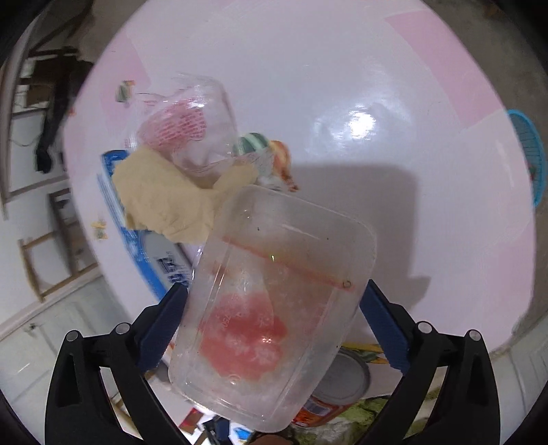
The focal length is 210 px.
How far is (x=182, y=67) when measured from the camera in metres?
0.143

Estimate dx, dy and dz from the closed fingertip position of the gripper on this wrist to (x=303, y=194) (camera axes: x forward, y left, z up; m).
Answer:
(0.013, -0.021, 0.058)

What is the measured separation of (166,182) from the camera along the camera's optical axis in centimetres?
11.9

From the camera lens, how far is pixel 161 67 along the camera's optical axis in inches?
5.90

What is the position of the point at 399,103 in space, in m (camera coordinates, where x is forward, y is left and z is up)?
(0.100, -0.083, 0.079)

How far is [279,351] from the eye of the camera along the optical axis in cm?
8.7

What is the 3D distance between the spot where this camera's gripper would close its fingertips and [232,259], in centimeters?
4.5

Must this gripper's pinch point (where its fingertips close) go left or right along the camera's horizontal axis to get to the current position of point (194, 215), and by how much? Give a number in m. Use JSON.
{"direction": "left", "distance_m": 0.048}

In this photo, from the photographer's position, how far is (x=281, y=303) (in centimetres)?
8.8

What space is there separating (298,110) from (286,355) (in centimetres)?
14.5

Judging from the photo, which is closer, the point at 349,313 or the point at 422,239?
the point at 349,313

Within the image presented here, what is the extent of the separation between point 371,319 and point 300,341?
3.5cm

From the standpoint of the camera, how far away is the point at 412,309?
134 millimetres

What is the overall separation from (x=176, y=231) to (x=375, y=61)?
0.178 m

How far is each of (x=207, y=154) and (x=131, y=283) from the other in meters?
0.254

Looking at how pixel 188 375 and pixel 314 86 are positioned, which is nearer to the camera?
pixel 188 375

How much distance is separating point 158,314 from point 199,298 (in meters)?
0.023

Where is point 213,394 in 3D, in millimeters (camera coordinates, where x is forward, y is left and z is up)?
(88, 32, -95)

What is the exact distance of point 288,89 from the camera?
0.405 ft

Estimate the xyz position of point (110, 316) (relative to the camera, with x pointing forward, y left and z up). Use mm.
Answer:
(1126, 1197, -671)

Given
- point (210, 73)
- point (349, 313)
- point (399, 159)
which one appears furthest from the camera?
point (210, 73)

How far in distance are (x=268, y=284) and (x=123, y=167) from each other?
0.135 metres

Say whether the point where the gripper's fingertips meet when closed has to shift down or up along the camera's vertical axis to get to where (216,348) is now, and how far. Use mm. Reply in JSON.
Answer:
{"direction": "down", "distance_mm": 24}

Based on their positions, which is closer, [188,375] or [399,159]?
[188,375]

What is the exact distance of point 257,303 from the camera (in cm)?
8.9

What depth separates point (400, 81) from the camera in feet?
0.310

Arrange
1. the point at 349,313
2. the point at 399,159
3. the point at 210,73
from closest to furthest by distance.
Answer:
the point at 349,313, the point at 399,159, the point at 210,73
